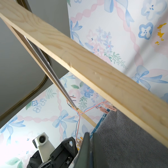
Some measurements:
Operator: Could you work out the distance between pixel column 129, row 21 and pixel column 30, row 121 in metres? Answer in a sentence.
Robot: In the real scene, pixel column 129, row 21 and pixel column 30, row 121 are separated by 0.886 metres, point to point.
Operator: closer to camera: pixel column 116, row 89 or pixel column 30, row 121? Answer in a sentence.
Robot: Between pixel column 30, row 121 and pixel column 116, row 89, the nearer to the camera turns out to be pixel column 116, row 89.
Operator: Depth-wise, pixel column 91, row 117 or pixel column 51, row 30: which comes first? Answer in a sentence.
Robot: Of pixel column 91, row 117 and pixel column 51, row 30, the one in front from the camera's view is pixel column 51, row 30.
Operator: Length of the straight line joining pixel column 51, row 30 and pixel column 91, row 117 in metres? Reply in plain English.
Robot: Straight-line distance, pixel column 51, row 30 to pixel column 91, row 117: 0.781 metres.
